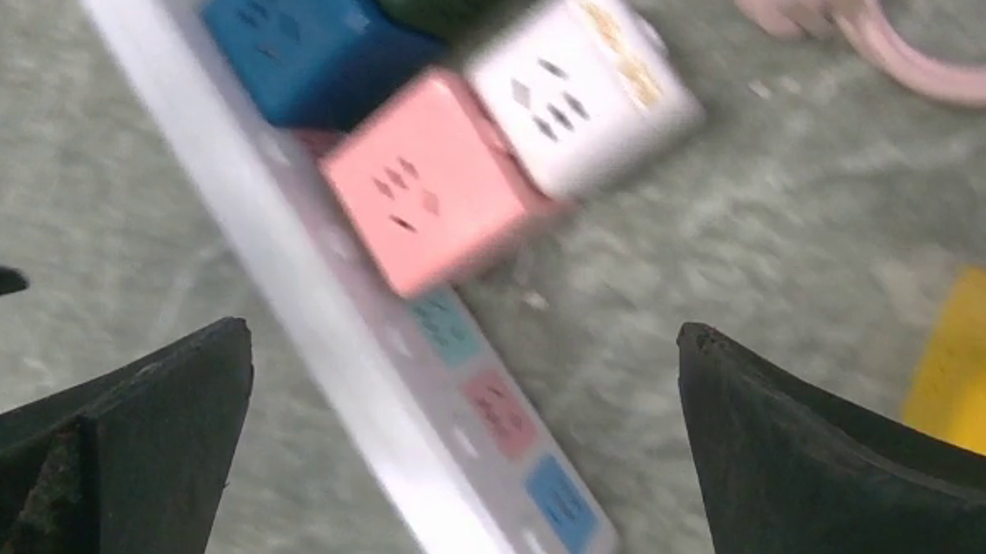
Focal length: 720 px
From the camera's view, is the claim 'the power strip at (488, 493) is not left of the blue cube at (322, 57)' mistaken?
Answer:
no
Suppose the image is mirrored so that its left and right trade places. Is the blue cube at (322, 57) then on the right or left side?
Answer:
right
